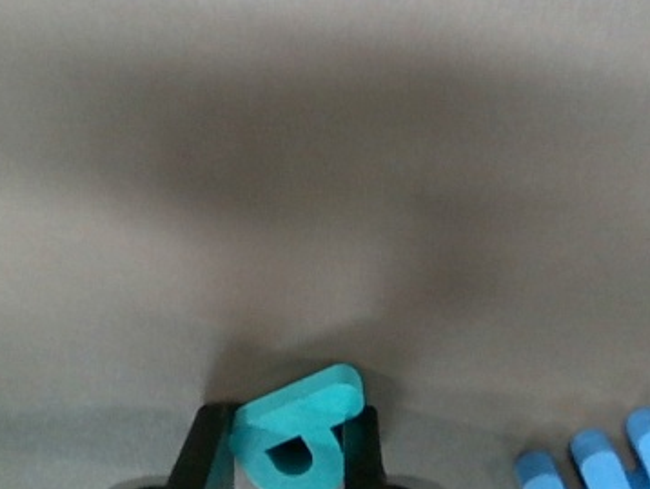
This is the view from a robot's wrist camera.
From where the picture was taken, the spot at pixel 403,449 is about 16.5 centimetres away.
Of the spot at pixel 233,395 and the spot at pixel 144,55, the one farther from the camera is the spot at pixel 233,395.
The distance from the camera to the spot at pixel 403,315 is 15.0 centimetres.
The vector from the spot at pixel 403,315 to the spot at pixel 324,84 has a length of 5.2 centimetres.
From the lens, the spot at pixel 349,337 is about 15.2 centimetres away.
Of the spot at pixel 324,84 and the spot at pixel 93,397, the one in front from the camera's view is the spot at pixel 324,84.
